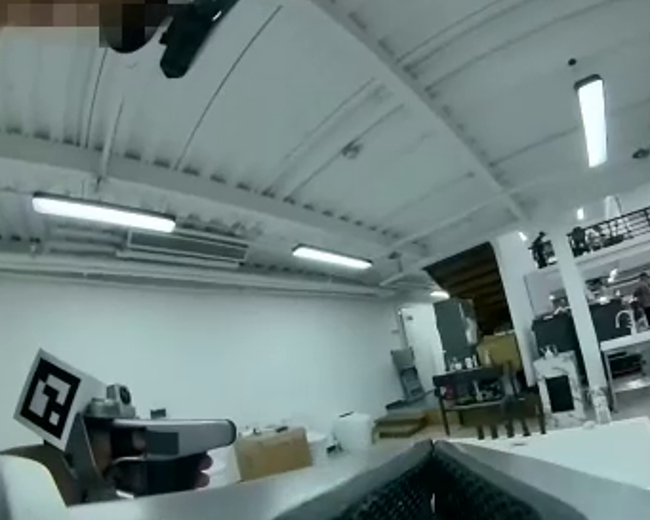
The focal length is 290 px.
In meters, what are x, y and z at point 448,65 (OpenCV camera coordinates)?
(0.707, -1.332, 1.651)

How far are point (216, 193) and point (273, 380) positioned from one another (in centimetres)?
262.7

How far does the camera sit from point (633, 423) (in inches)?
27.71

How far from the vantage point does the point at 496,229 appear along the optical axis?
3.680 metres

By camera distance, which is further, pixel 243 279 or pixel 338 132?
pixel 243 279

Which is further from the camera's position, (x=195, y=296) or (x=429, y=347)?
(x=429, y=347)

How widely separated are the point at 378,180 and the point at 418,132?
27.36 inches

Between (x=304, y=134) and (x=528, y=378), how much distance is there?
392.2 centimetres

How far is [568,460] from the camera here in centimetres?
74.7

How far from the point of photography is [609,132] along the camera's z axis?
187.7 cm

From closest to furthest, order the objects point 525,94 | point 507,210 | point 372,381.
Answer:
point 525,94, point 507,210, point 372,381

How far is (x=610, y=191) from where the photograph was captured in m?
2.436

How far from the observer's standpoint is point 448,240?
4.277 meters

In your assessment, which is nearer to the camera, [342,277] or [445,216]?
[445,216]

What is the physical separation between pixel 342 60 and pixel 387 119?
2.017 feet

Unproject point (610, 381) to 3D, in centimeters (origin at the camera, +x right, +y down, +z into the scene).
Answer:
(308.1, 132.4, 192.2)

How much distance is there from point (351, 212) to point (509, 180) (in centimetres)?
188.6

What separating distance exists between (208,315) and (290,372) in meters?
1.396

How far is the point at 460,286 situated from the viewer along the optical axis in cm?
488.9

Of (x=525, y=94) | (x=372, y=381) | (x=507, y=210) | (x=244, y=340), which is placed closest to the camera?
(x=525, y=94)

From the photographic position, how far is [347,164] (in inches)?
103.39

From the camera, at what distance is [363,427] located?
12.626 ft

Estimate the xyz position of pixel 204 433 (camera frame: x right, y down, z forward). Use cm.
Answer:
(-12.4, 15.5, 25.3)
